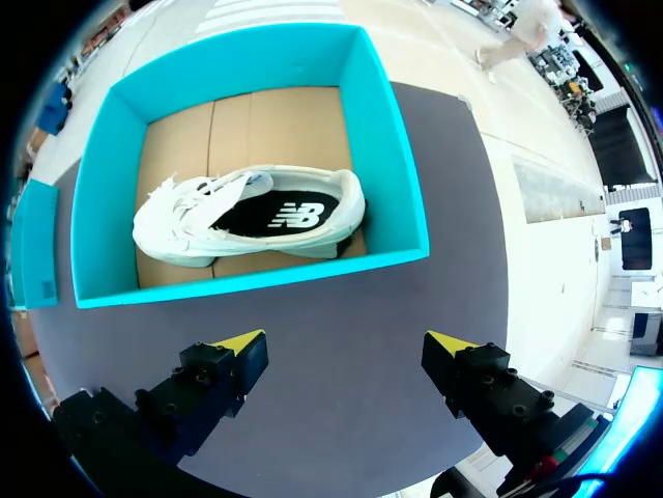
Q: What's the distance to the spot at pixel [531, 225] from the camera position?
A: 143.8 cm from the camera.
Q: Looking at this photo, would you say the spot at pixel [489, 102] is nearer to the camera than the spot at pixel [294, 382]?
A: nope
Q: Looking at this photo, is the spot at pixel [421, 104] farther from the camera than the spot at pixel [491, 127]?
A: nope
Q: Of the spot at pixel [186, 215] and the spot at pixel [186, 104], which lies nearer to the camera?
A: The spot at pixel [186, 215] is closer.
